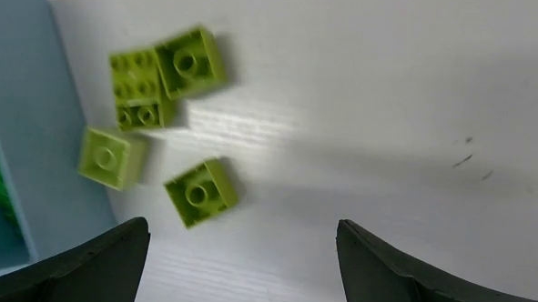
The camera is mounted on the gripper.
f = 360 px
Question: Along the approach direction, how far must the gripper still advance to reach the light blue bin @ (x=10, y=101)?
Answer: approx. 7.4 centimeters

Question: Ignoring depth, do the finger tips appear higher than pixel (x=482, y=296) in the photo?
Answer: yes

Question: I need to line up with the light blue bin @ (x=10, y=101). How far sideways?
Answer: 12.7 centimeters left

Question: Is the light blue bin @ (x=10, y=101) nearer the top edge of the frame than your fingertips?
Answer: yes

